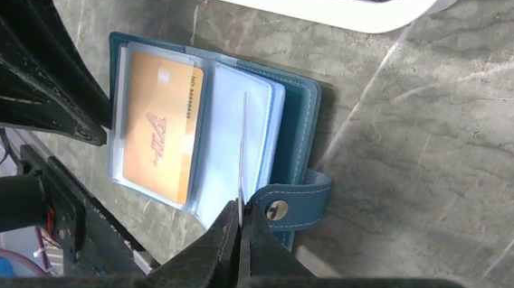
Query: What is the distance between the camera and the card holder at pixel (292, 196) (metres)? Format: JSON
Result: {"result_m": 0.155}
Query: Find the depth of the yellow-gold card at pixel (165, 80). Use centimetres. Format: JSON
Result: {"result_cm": 23.2}
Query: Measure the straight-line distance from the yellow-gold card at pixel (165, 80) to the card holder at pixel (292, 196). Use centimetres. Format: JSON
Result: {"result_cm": 12.0}
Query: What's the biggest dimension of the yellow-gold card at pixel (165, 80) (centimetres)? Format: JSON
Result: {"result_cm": 8.5}
